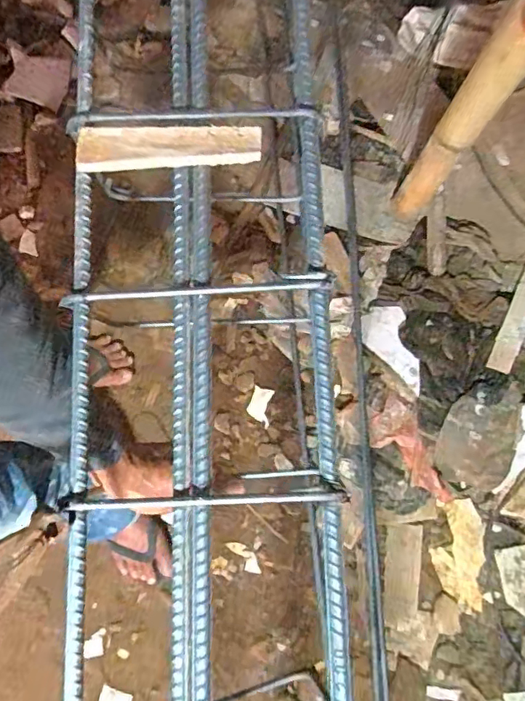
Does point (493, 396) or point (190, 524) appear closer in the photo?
point (190, 524)

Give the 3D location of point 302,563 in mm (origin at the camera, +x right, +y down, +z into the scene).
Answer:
(82, 437, 1152)

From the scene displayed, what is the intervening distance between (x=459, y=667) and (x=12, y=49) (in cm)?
176.3

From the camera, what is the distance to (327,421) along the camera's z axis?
0.410 meters

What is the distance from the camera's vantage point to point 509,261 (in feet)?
3.897

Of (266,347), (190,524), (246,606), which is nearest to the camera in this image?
(190,524)

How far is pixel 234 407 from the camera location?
1219 mm

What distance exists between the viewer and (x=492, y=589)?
3.840 feet

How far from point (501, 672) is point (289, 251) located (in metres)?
0.981

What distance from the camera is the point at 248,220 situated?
4.276 feet

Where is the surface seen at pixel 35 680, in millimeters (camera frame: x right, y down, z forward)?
(-441, 640, 1077)

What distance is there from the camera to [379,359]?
1200 millimetres

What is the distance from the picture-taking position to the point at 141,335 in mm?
1244

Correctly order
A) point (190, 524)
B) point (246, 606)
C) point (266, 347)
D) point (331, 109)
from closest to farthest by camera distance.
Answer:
point (190, 524), point (246, 606), point (266, 347), point (331, 109)

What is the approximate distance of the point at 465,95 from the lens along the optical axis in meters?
0.846

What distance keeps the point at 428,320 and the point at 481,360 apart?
132 mm

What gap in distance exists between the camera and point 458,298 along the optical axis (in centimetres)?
118.3

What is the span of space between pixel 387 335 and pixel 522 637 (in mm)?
663

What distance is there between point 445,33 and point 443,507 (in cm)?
104.5

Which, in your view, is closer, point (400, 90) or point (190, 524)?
point (190, 524)

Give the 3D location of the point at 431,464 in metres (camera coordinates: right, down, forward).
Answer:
(0.349, 0.235, 1.161)

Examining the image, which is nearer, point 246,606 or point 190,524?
point 190,524

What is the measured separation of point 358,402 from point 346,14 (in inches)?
40.01
